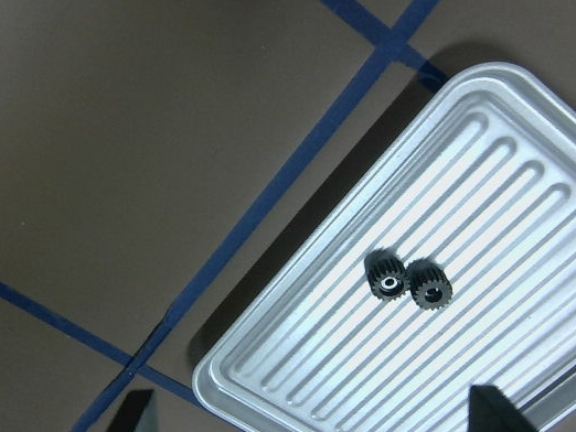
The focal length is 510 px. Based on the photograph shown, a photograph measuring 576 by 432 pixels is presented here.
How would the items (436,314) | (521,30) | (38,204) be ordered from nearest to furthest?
(521,30), (38,204), (436,314)

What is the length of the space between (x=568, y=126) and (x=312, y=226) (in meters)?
0.136

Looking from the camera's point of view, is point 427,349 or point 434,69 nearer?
point 434,69

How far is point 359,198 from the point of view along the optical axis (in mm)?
273

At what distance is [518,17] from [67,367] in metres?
0.323

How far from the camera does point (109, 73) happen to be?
0.819 feet

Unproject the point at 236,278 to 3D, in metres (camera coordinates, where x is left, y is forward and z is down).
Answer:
(0.030, 0.297, 0.036)

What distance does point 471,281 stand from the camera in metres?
0.295

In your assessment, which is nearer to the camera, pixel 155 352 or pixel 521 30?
pixel 521 30

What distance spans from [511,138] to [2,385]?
34.4cm

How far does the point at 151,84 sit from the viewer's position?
25.2 cm

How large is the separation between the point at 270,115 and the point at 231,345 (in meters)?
0.142

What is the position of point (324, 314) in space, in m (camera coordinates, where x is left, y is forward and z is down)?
(-0.022, 0.305, 0.058)

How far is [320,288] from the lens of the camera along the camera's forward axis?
297 mm

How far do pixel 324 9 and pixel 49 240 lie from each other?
7.68 inches

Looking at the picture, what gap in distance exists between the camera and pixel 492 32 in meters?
0.241

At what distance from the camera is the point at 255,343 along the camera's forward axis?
0.312m

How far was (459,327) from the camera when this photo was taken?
0.308m

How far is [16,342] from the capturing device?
318mm

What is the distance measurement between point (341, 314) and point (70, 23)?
0.695 ft

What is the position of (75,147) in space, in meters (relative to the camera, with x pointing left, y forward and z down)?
(0.111, 0.265, -0.036)

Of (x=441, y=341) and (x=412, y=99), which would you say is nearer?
(x=412, y=99)

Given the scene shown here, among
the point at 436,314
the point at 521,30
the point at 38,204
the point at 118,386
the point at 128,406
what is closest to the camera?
the point at 128,406
